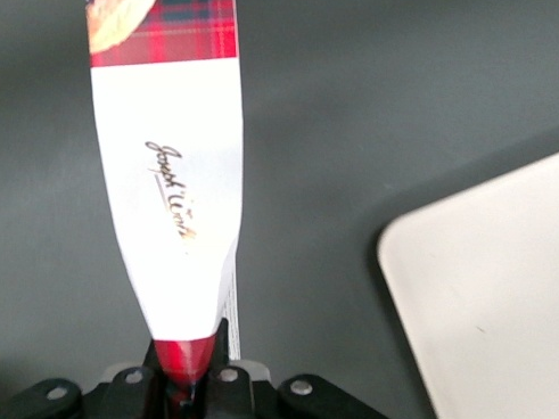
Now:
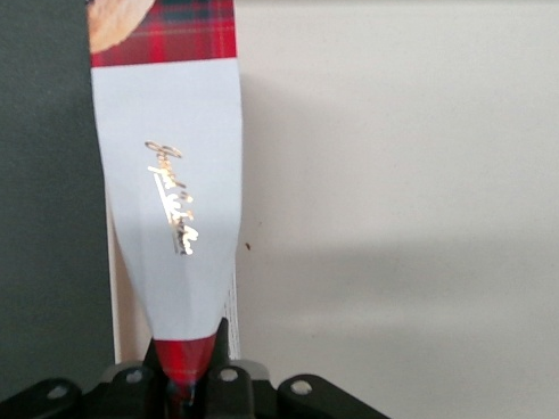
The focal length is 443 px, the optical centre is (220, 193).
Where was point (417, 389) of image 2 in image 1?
out of view
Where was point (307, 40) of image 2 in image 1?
[488, 216]
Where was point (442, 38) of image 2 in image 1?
out of view
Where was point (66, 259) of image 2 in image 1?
[401, 380]
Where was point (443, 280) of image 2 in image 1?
out of view
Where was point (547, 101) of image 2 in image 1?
out of view
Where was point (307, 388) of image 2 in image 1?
on the gripper
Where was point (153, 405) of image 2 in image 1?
on the gripper
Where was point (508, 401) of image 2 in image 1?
out of view
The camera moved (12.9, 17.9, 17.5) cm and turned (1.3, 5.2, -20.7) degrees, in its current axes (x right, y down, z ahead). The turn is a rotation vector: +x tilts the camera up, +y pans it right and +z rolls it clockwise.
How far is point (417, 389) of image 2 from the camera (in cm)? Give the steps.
Match in image 1: out of view, so can't triangulate
Depth by eye ≈ 24.1 cm
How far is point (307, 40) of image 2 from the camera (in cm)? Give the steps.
Match in image 1: (488, 216)
Lens distortion: small
With the camera's turn undone = (488, 216) rotated by (-1.3, -5.2, 20.7) degrees = (412, 307)
Parallax in y = 307 − 40 = 267 px
Pixels from centre = 307 − 193 = 114 px
Depth = (focal length × move down − pixels from centre × move ahead) / parallax = (443 × 17.9 − 114 × 17.5) / 267 = (7929.7 − 1995) / 267 = 5934.7 / 267 = 22.2 cm
